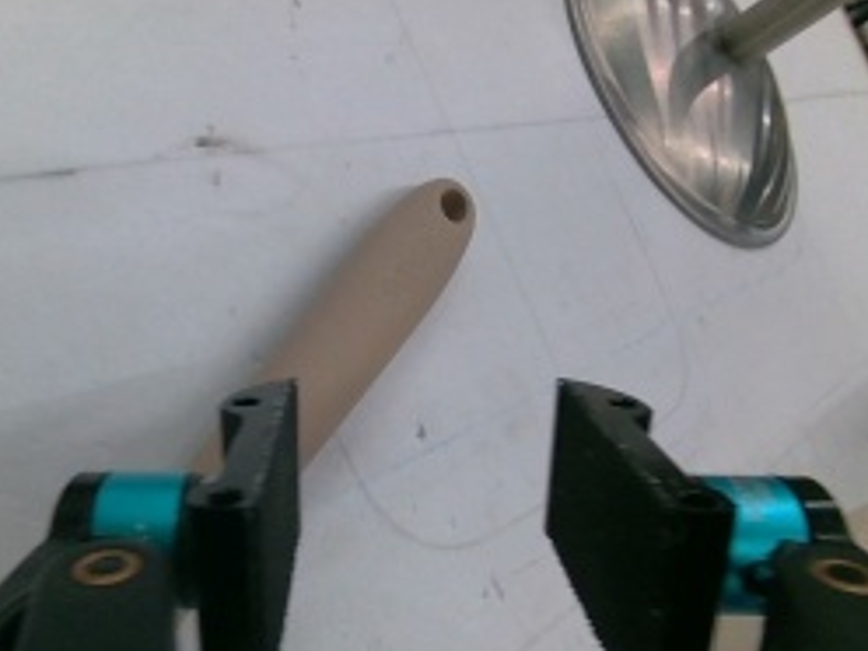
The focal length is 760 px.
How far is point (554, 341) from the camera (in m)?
0.21
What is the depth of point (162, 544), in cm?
7.4
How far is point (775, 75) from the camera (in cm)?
36.3
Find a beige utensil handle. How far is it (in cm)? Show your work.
Pixel: (372, 306)
Opposite edges: (330, 285), (402, 341)
Span in pixels = sqrt((402 - 330)^2 + (341 - 285)^2) = 91 px
Actual span: about 2.0 cm
Depth = focal length * actual span / span in pixels = 760 * 2.0 / 91 = 16.7 cm
